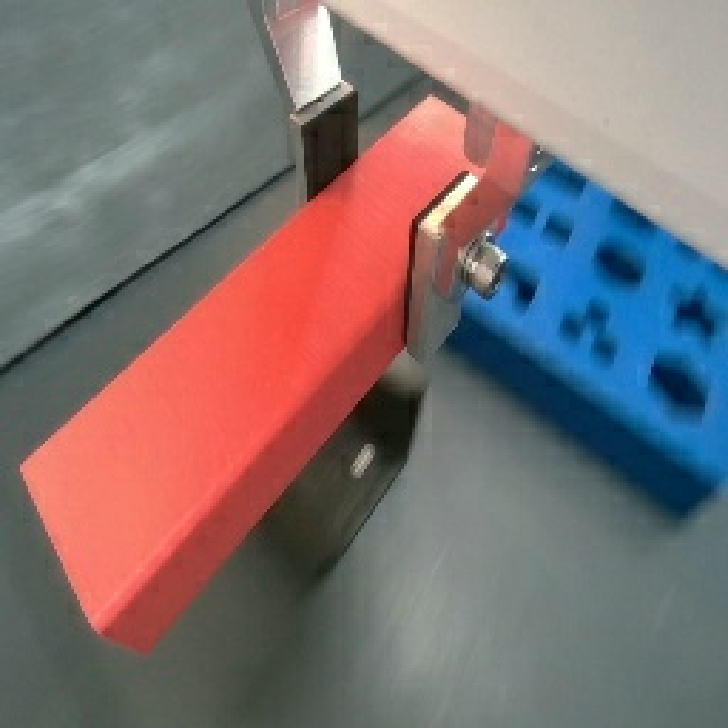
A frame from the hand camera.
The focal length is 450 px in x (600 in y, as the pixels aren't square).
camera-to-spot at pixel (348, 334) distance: 12 cm.
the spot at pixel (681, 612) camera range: 30 cm.
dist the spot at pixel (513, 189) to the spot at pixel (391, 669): 24 cm.
